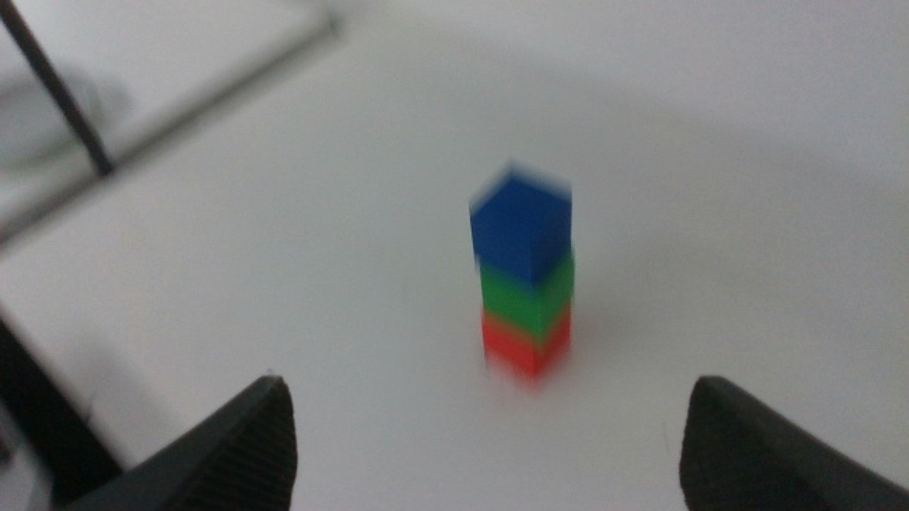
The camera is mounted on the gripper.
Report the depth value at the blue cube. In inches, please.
16.0 in.
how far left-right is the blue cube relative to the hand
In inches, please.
Right: 1.4 in.
